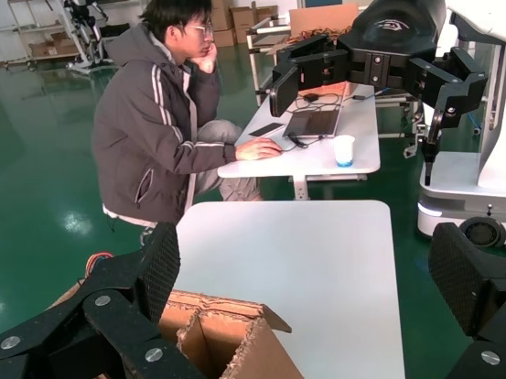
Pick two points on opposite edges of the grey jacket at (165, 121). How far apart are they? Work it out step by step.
True size ≈ 48.1 cm
Endpoints: (93, 134), (215, 113)
Size in the image = √((215 − 93)² + (134 − 113)²) = 124 px
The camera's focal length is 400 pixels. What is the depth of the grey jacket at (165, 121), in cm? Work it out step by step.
Depth = focal length × true size / size in the image = 400 × 48.1 / 124 = 155.2 cm
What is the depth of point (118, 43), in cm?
146.7
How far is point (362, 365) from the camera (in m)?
0.672
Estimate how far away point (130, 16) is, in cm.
646.1
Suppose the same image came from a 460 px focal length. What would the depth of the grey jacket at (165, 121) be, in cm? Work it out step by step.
Depth = focal length × true size / size in the image = 460 × 48.1 / 124 = 178.4 cm
